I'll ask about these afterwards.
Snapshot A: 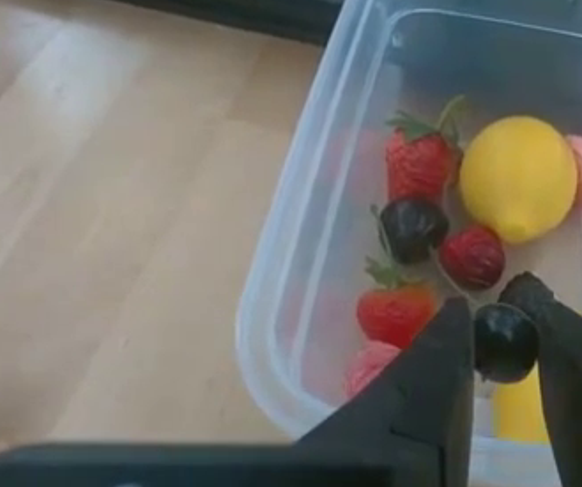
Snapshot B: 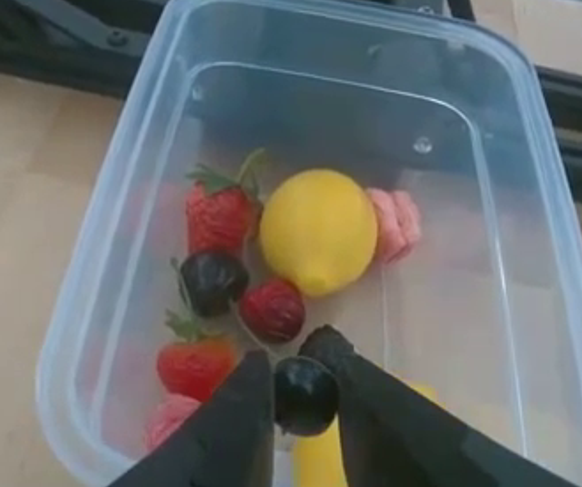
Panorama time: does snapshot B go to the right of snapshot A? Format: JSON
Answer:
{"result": "yes"}
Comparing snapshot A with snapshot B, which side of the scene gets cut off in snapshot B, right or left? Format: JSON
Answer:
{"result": "left"}
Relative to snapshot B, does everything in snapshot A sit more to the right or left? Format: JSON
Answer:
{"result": "right"}
